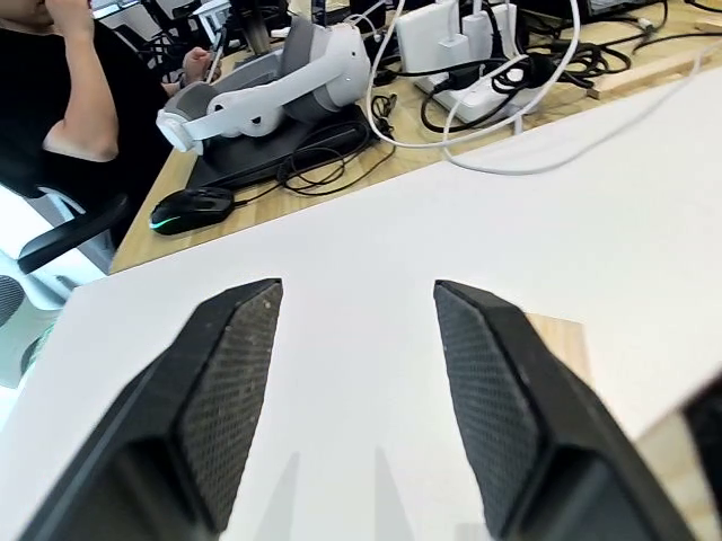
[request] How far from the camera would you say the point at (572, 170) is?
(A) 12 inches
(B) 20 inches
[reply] (A) 12 inches
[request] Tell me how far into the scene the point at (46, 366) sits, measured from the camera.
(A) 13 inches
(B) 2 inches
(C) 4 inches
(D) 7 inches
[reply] (A) 13 inches
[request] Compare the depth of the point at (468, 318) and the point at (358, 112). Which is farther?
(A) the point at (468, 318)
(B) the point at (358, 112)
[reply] (B) the point at (358, 112)
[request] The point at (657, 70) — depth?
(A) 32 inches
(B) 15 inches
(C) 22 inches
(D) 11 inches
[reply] (B) 15 inches
